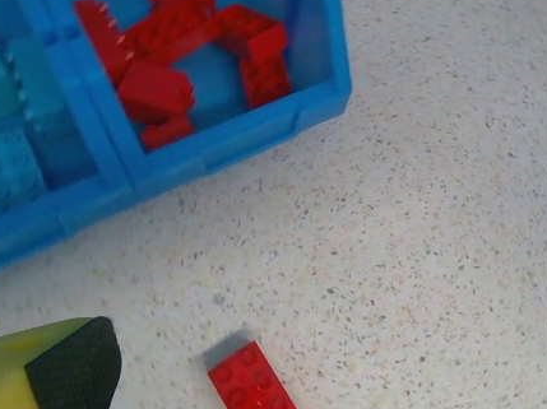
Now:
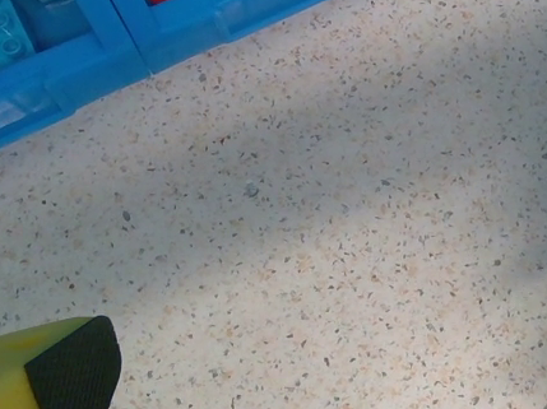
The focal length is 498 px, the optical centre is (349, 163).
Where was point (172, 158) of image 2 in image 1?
[153, 271]
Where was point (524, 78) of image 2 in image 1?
[445, 202]
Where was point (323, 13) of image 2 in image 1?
[282, 149]
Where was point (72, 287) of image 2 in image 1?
hidden
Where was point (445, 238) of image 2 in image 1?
[379, 339]
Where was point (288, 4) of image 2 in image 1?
[254, 147]
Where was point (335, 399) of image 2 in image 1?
out of view
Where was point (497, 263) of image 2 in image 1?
[422, 359]
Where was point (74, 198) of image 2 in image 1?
[66, 306]
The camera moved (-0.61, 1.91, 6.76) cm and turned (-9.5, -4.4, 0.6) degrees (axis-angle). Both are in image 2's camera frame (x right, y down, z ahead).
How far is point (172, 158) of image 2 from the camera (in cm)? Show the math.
In image 1: (153, 271)
Lens distortion: small
Corrected for the turn = (153, 271) rotated by (9.5, 4.4, -0.6) degrees = (200, 187)
Disparity in y = 187 − 158 = 29 px
Pixels from centre = 187 − 163 = 24 px
Depth = (focal length × move down − pixels from centre × move ahead) ÷ disparity = (498 × 1.91 − 24 × 6.76) ÷ 29 = (951.18 − 162.24) ÷ 29 = 788.94 ÷ 29 = 27.2 cm
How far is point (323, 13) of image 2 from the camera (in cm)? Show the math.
In image 1: (282, 149)
Lens distortion: small
Corrected for the turn = (282, 149) rotated by (9.5, 4.4, -0.6) degrees = (319, 66)
Disparity in y = 66 − 13 = 53 px
Pixels from centre = 66 − 163 = -97 px
Depth = (focal length × move down − pixels from centre × move ahead) ÷ disparity = (498 × 1.91 − (-97) × 6.76) ÷ 53 = (951.18 − (-655.72)) ÷ 53 = 1606.9 ÷ 53 = 30.3 cm
